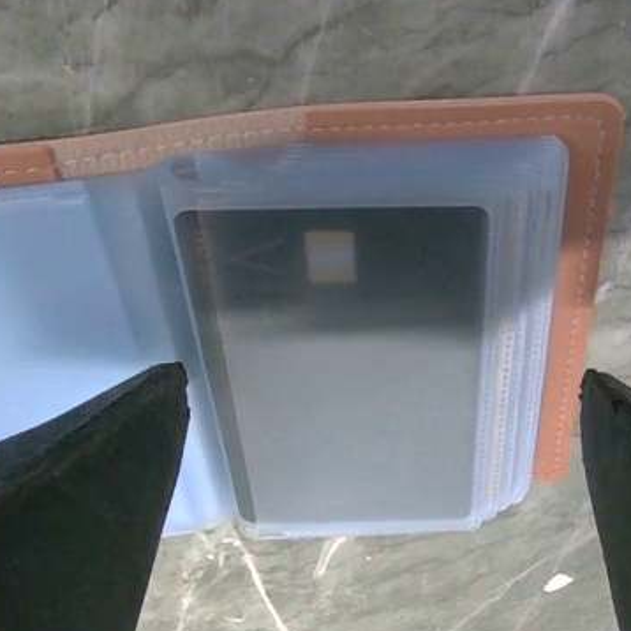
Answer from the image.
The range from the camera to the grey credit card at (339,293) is 13.8 cm.
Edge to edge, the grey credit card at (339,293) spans 5.3 cm.
